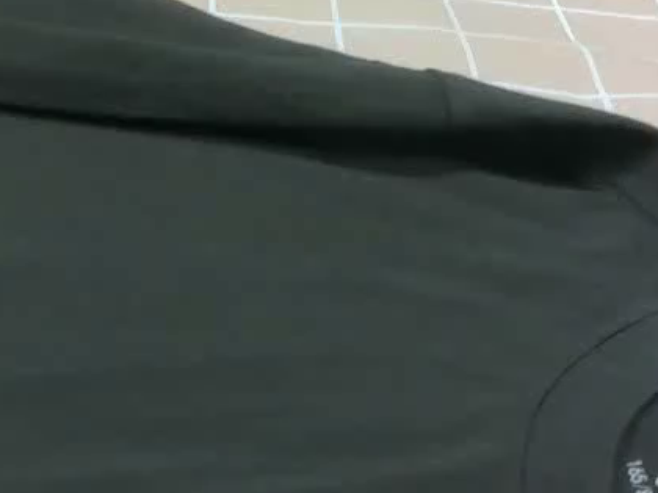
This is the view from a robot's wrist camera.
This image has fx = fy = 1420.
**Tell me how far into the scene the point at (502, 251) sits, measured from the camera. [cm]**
~42.5 cm

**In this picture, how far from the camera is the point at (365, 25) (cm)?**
~57.7 cm

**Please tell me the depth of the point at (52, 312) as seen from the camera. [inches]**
~14.5 in

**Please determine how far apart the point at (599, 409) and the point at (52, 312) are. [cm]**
~14.4 cm

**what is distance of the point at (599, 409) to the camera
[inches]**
~14.4 in

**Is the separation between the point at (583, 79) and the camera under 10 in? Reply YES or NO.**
NO

